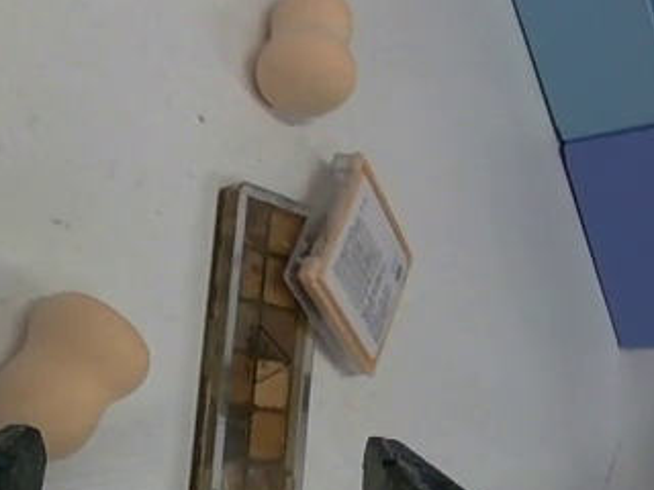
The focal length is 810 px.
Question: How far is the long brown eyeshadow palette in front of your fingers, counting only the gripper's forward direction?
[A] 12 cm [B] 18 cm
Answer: A

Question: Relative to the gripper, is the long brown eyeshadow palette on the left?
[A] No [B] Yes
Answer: A

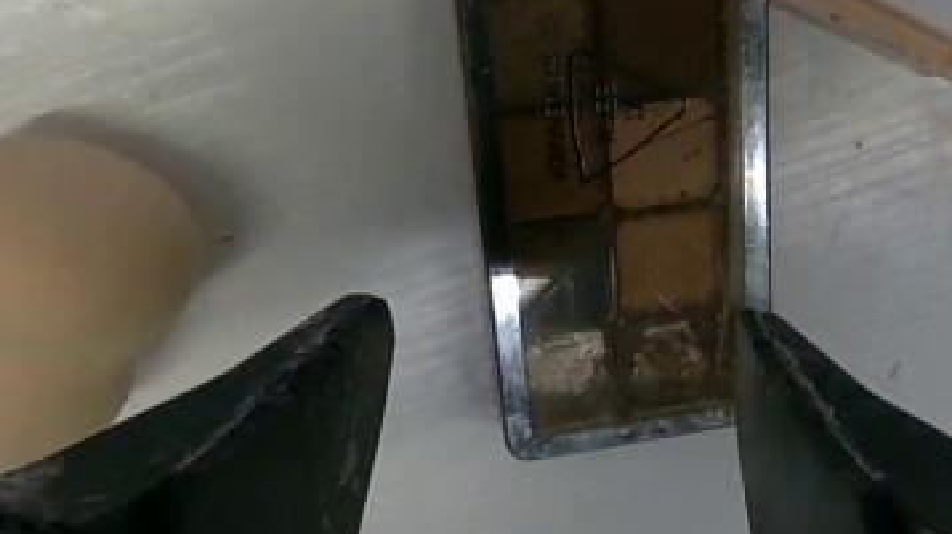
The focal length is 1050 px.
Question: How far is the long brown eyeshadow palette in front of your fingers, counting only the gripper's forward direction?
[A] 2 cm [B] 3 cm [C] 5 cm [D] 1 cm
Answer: C

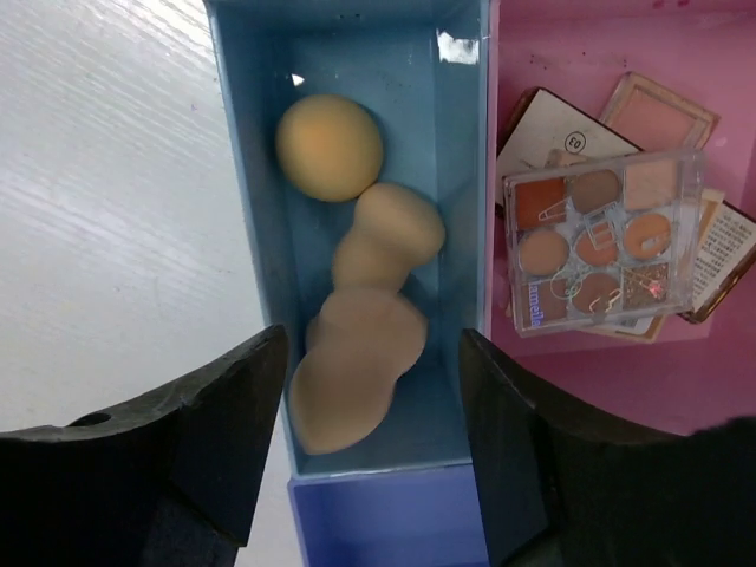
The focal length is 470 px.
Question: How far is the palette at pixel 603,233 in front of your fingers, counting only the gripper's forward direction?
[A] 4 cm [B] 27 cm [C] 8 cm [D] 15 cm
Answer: A

